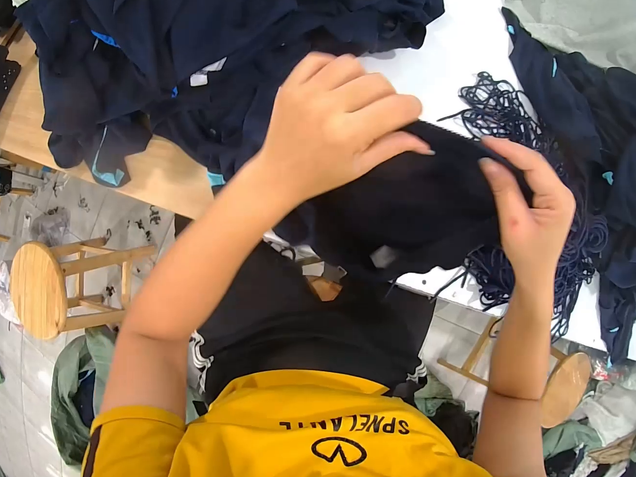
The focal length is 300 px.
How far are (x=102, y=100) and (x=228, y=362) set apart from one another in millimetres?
464

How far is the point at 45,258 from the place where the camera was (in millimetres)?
572

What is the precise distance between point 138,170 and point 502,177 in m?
0.529

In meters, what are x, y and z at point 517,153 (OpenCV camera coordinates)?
(0.138, -0.059, 0.168)

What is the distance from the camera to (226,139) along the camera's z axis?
0.405 meters

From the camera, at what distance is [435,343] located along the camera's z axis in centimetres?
127.0

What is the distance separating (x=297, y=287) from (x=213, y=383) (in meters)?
0.245

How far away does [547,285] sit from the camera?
20.0cm

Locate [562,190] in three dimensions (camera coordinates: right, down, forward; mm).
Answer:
(178, -35, 162)

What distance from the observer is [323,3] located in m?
0.337

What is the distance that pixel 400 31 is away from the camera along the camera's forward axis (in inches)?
15.92

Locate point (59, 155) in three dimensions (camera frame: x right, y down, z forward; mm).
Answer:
(-493, -162, 398)

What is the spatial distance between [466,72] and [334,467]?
2.268 feet

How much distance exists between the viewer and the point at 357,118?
169mm

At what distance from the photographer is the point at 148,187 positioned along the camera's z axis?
17.99 inches

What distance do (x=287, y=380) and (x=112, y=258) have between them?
0.896m

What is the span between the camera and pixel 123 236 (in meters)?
1.162
